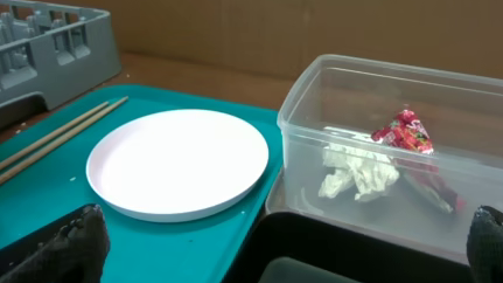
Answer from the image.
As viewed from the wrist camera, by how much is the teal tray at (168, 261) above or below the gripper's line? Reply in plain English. Go 18.3cm down.
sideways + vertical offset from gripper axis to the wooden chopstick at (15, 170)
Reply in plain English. To center the wooden chopstick at (15, 170) on the tool axis, the gripper moves 28.2cm left and 16.9cm down.
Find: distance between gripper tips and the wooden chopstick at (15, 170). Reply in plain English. It's 40.9cm.
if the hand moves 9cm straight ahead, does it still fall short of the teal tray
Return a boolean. True
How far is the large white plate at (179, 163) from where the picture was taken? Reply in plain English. The depth is 41.5cm.
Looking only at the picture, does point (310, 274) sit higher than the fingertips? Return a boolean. False.
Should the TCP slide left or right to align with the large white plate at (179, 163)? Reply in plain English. Left, as far as I can tell.
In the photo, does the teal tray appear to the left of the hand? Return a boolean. True
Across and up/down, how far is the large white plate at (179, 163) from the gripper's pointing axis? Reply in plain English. It's 11.9cm left and 17.8cm down in the gripper's frame.
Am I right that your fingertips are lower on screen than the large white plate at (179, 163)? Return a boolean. True.
